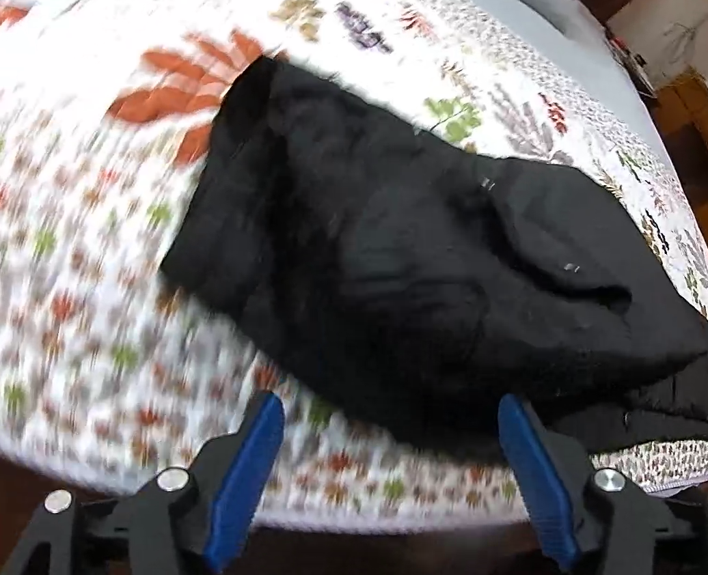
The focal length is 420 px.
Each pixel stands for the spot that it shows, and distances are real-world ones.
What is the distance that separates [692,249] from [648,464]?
0.629 m

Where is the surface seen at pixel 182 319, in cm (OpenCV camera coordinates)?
(-7.8, 1.4, 17.8)

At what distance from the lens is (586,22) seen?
3.991ft

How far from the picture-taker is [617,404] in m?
0.304

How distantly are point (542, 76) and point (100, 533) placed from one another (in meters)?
0.800

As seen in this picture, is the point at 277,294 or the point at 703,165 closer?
the point at 277,294

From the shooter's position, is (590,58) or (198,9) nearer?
(198,9)

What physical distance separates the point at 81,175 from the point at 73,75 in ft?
0.264

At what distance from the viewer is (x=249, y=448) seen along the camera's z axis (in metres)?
0.091

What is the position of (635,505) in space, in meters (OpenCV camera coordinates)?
(0.053, 0.042, 0.059)

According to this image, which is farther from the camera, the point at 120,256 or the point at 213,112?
the point at 213,112

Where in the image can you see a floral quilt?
(14, 189)

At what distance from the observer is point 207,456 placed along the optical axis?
0.280 ft

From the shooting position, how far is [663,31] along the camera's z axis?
154.3 cm

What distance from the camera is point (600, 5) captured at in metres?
1.436

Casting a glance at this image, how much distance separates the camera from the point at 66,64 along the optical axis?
0.616 feet

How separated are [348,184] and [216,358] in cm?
9.8

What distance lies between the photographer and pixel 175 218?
193mm
